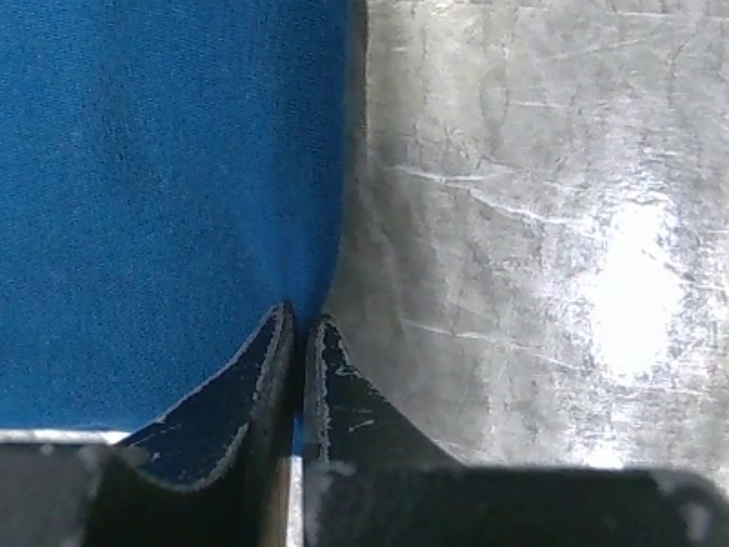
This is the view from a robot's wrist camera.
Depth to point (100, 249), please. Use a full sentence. From the viewpoint of this photo, point (100, 249) is 5.9 inches away.
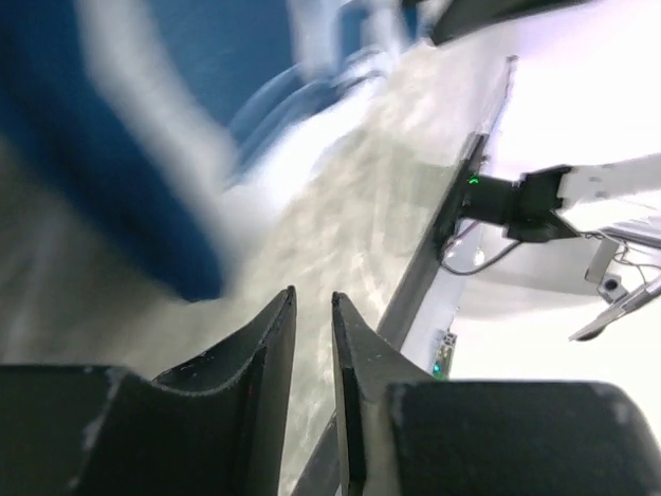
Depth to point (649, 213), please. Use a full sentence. From the viewpoint of this photo, point (649, 213) is 16.6 inches away.
